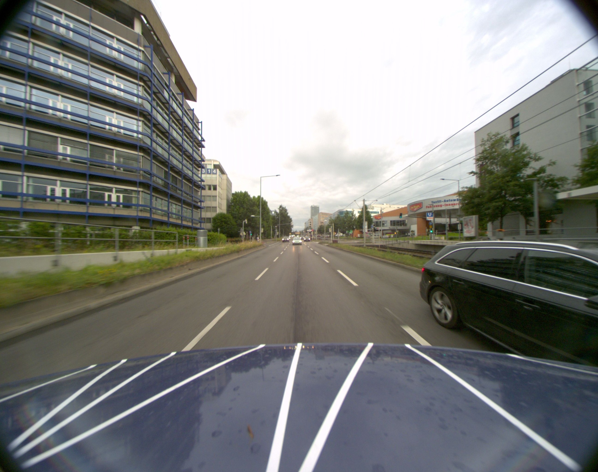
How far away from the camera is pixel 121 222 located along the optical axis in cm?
2129

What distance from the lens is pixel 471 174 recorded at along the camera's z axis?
3308cm

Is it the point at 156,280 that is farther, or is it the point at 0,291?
the point at 156,280

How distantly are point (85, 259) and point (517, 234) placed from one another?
5102cm

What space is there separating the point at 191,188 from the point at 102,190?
13.2 m

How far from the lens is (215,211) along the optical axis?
63.0 m

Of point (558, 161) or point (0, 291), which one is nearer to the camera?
point (0, 291)

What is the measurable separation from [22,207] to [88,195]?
402cm

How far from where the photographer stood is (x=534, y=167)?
3020cm

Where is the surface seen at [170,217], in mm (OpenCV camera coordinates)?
(-17370, -2811, 28066)

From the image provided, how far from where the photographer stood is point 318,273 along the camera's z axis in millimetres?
9324

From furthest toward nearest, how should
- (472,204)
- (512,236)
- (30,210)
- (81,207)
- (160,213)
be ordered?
(512,236), (472,204), (160,213), (81,207), (30,210)

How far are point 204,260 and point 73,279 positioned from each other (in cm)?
614

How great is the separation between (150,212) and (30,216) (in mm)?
8161

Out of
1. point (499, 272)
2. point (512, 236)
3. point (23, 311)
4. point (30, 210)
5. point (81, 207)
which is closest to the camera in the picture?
point (499, 272)

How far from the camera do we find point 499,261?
2.97 meters

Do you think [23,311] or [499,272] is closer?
[499,272]

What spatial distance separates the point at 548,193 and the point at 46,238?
44.5 m

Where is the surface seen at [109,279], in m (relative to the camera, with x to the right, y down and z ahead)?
(-5.71, 1.25, 6.30)

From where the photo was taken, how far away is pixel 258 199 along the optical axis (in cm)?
7305

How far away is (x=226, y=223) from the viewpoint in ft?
192

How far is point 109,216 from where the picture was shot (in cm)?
2002

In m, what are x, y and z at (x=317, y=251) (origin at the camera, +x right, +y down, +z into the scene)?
(1.81, 1.40, 22.02)
